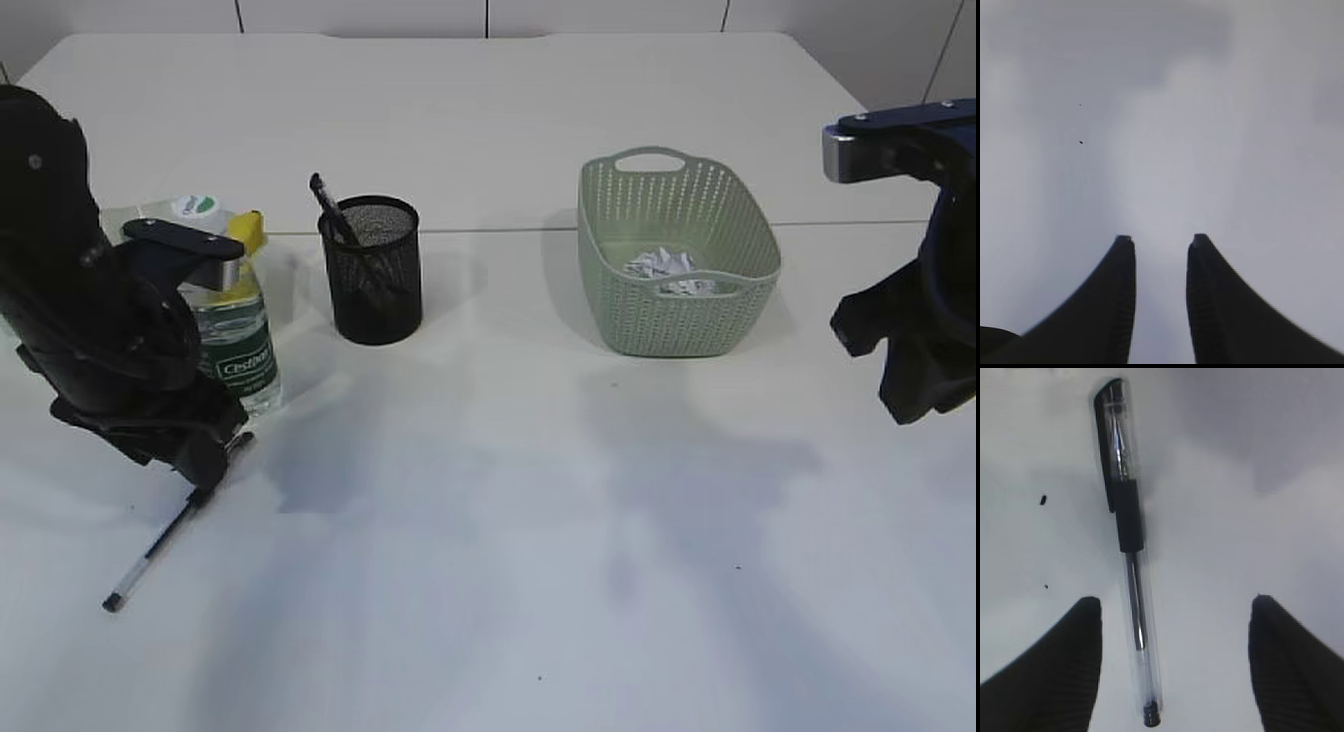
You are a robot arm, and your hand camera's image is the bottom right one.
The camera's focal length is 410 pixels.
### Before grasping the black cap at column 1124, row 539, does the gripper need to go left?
Yes

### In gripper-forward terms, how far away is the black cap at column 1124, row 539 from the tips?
Approx. 5.4 centimetres

